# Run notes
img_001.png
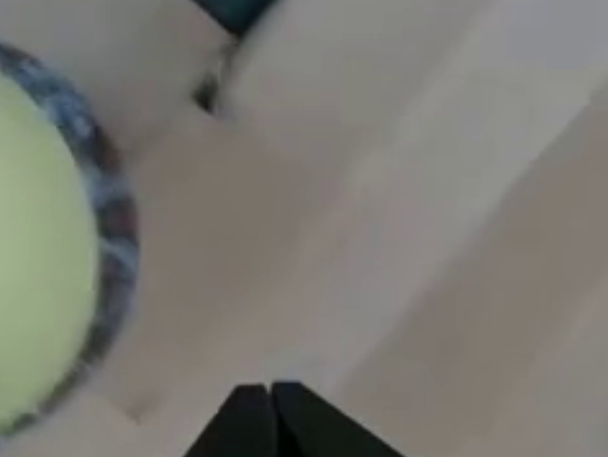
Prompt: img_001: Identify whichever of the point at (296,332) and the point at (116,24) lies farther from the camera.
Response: The point at (296,332)

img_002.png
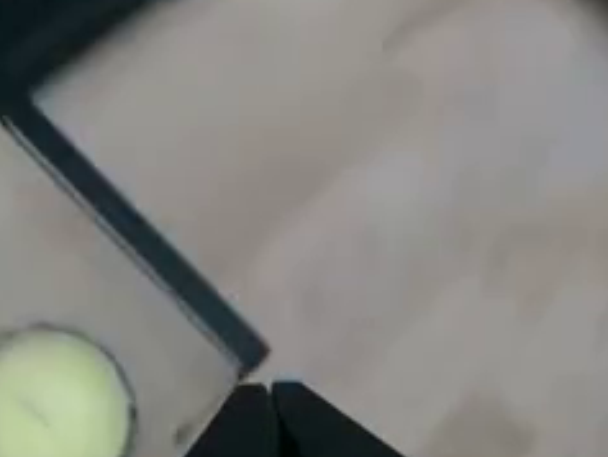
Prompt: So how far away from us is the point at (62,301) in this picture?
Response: 28.7 centimeters

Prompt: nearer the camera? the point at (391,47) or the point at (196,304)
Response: The point at (196,304)

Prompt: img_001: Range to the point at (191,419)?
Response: 29.3 centimeters

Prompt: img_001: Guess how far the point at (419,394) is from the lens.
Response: 30.2 centimeters

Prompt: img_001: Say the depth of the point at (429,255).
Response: 29.8 centimeters

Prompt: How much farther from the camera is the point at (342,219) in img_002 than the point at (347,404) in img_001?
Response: 19.9 centimeters

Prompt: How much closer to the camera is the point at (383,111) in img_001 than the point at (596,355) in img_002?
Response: 21.9 centimeters

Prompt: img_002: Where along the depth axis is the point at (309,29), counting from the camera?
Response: 54.1 centimeters

